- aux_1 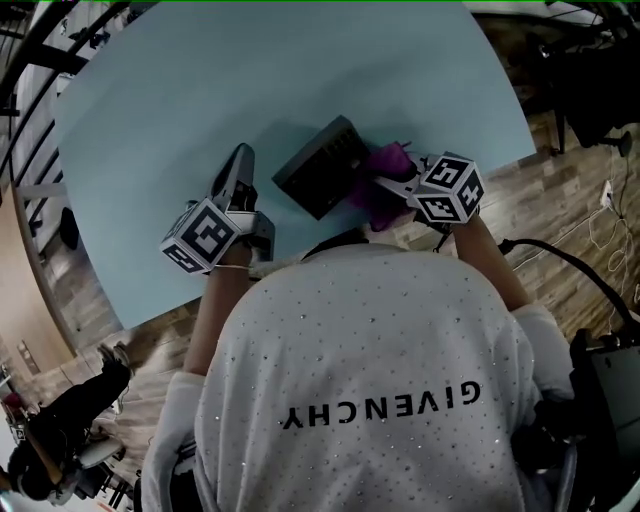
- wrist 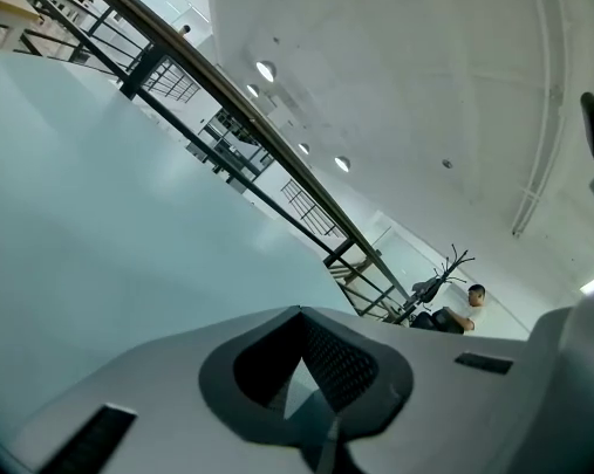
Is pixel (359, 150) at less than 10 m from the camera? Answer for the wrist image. yes
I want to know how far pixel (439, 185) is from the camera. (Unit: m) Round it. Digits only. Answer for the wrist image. 3.1
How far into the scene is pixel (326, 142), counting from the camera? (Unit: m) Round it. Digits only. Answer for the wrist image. 5.0
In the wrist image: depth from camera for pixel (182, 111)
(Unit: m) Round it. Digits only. 4.5
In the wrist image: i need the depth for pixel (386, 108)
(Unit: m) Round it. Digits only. 2.7
